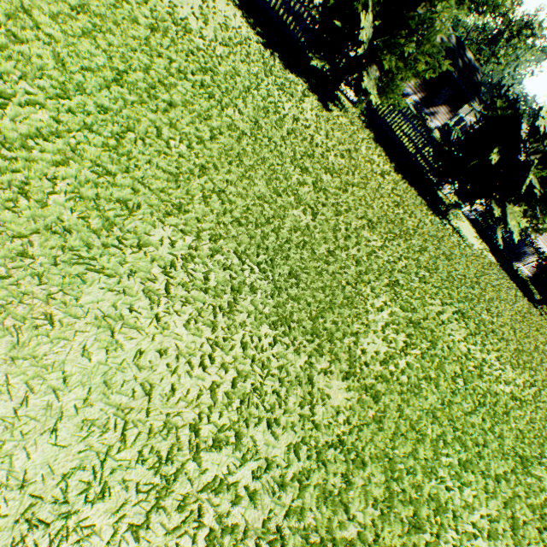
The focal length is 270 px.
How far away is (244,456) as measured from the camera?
7.68ft

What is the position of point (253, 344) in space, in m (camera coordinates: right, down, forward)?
(-0.22, 0.77, 3.00)

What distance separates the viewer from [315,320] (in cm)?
367

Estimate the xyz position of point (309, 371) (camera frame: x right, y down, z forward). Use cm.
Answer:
(43, 116, 325)

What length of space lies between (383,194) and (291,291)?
611cm

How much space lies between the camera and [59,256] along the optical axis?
7.40 ft

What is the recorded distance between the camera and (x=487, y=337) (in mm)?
7660

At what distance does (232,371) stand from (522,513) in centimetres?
570

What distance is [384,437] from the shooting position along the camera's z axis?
3441mm

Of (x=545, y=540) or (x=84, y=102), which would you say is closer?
(x=84, y=102)

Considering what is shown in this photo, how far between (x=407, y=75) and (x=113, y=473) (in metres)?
12.0

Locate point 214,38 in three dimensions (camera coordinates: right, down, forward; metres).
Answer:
(-1.34, -5.30, 6.18)

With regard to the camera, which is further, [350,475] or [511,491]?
[511,491]

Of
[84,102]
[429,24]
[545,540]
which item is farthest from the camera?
[429,24]

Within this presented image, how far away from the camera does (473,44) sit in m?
44.7

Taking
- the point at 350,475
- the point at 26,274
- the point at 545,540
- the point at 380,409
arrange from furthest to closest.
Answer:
the point at 545,540 → the point at 380,409 → the point at 350,475 → the point at 26,274

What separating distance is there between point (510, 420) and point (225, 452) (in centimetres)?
680

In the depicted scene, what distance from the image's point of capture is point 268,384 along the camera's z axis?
2.87m

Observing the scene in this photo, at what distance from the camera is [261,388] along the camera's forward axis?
2756 mm

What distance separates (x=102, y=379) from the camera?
2.04 metres

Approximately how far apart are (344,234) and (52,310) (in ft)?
15.3

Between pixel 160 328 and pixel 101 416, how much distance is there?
771 millimetres

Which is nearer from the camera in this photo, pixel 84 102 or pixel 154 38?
pixel 84 102
